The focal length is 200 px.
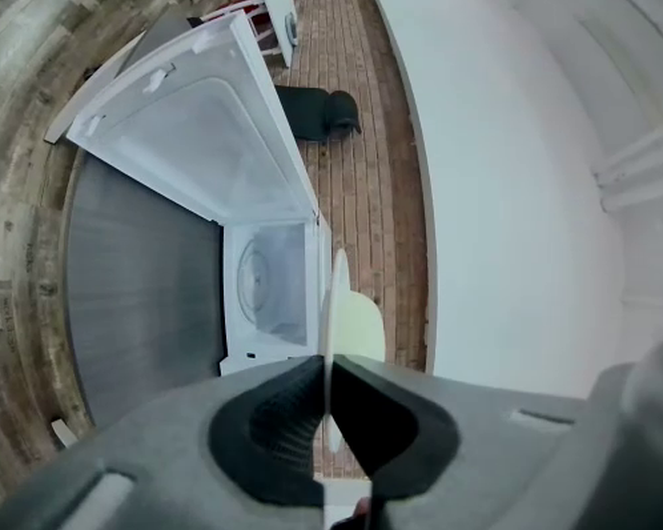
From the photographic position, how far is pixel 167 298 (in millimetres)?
296

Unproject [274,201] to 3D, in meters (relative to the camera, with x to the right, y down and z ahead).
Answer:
(-0.104, -0.116, 0.351)

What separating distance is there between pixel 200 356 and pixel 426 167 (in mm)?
1024

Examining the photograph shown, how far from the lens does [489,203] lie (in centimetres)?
73.8

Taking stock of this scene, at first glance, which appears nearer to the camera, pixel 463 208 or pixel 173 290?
pixel 173 290

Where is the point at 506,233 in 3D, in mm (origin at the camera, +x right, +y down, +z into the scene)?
(784, -137, 728)

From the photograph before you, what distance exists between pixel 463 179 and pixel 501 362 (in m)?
0.858

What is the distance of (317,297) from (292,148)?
0.295 meters

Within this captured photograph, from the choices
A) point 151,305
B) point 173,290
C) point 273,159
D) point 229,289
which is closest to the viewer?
point 273,159

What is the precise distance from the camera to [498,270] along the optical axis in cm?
73.0

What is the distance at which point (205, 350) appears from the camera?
0.386 metres

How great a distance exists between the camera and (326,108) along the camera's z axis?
826 mm

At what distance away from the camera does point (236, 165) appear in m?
0.236

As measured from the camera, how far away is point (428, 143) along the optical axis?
0.766m

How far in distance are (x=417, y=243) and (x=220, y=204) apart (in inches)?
32.29

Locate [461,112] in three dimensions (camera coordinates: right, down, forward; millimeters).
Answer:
(652, -760, 753)

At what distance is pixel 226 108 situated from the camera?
0.143 metres

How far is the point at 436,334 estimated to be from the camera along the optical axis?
0.753 meters

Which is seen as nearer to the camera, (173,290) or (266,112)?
(266,112)

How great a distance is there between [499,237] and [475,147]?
1.446 ft

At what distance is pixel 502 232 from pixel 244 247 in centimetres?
101.4

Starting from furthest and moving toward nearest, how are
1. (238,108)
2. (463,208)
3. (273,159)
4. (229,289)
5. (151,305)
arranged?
(463,208), (229,289), (151,305), (273,159), (238,108)
